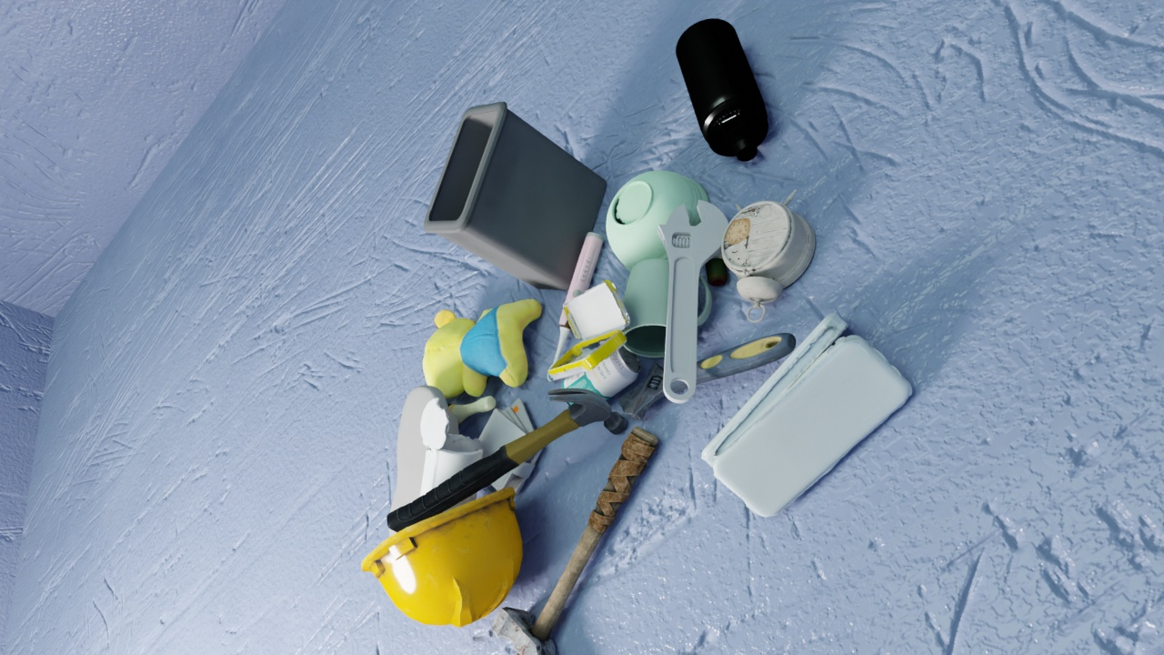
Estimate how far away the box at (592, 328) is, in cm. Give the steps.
Edges: (548, 370), (629, 323)
True size ≈ 12.0 cm
Apparent size = √((629 - 548)² + (370 - 323)²) = 94 px
Focal length ≈ 830 px
Distance = focal length · true size / apparent size = 830 · 12.0 / 94 = 106.0 cm
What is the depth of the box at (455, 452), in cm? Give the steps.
Edges: (435, 398), (435, 488)
True size ≈ 12.2 cm
Apparent size = 488 - 398 = 90 px
Distance = focal length · true size / apparent size = 830 · 12.2 / 90 = 112.5 cm
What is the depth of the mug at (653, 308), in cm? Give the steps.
Edges: (661, 258), (660, 358)
True size ≈ 12.4 cm
Apparent size = √((661 - 660)² + (358 - 258)²) = 100 px
Distance = focal length · true size / apparent size = 830 · 12.4 / 100 = 102.9 cm
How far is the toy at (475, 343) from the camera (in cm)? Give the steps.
Edges: (422, 360), (528, 360)
True size ≈ 16.0 cm
Apparent size = 528 - 422 = 106 px
Distance = focal length · true size / apparent size = 830 · 16.0 / 106 = 125.3 cm
